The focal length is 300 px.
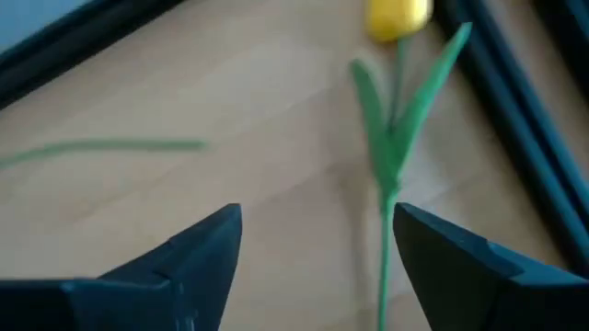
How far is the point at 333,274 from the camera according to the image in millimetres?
202

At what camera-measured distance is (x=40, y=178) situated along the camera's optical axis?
221 mm

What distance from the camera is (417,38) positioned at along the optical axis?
192mm

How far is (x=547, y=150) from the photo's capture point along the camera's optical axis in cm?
17.5

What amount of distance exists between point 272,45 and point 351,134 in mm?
80

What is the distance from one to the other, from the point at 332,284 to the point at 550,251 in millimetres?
140

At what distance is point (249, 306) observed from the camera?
208 mm

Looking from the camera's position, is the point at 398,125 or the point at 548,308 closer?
the point at 548,308

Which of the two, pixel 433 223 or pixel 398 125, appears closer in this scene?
pixel 433 223

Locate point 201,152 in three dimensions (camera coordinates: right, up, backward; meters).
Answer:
(-0.065, 0.008, -0.208)

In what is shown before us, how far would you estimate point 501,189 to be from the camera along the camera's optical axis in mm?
189

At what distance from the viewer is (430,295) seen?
0.303ft

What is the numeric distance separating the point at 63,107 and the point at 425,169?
0.261 meters

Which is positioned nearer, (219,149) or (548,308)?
(548,308)

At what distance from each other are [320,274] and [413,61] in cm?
15.5

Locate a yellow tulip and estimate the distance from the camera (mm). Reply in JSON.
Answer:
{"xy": [397, 17], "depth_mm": 184}

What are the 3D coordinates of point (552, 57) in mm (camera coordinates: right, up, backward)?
(157, 64, -179)

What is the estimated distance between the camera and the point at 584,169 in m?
0.180
